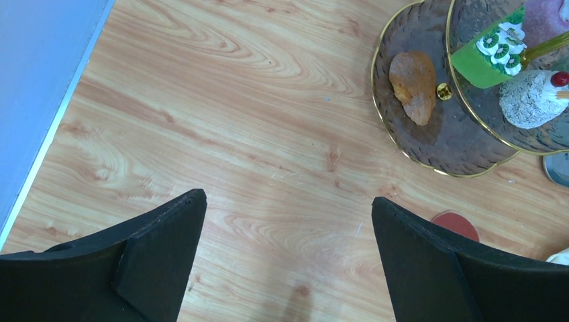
The brown pastry @ [411, 68] and the green cake @ [486, 60] are 129 mm apart.
Looking at the green cake and the bottom tier, what sits nearer the lens is the green cake.
Measured across, the brown pastry comes to 56 mm.
The brown pastry appears at a camera distance of 372 mm.
Physically, the brown pastry is about 88 mm in length.
